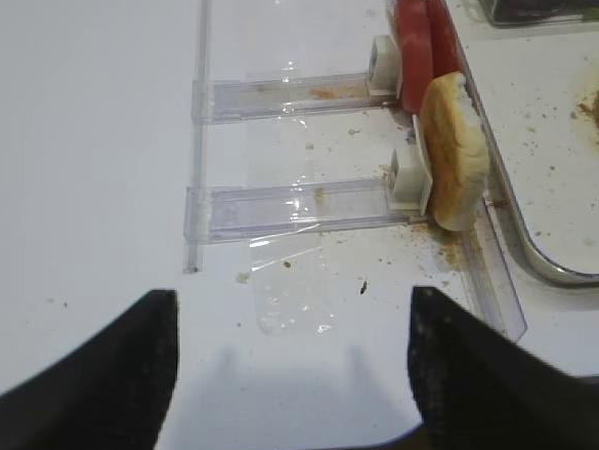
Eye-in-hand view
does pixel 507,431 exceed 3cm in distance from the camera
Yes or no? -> Yes.
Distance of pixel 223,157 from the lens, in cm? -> 35.2cm.
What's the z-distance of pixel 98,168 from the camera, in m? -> 0.351m.
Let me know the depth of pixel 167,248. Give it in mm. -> 316mm.
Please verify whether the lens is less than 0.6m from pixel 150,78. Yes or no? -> Yes.
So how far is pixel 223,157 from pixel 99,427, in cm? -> 28.8cm.
